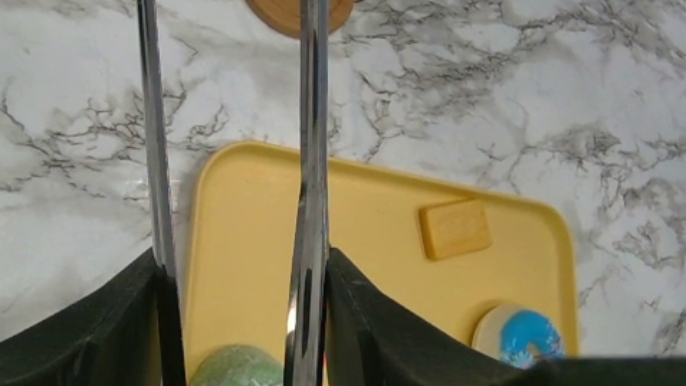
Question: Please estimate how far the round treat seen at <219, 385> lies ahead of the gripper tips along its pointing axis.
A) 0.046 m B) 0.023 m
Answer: B

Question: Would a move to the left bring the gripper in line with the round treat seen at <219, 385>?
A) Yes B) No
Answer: A

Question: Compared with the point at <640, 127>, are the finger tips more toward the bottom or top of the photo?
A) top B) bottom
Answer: B

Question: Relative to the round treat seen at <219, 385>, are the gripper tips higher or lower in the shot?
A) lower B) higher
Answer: B

